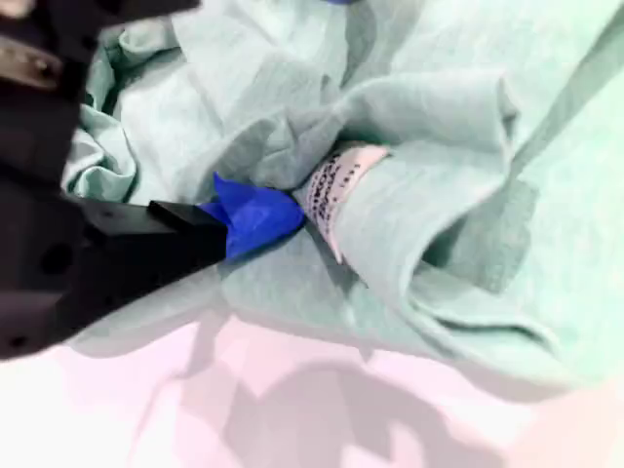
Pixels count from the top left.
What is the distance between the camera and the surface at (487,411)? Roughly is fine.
It's 100 mm away.
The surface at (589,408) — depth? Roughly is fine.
Looks like 90 mm.
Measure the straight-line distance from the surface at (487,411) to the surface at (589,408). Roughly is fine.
Looks like 21 mm.
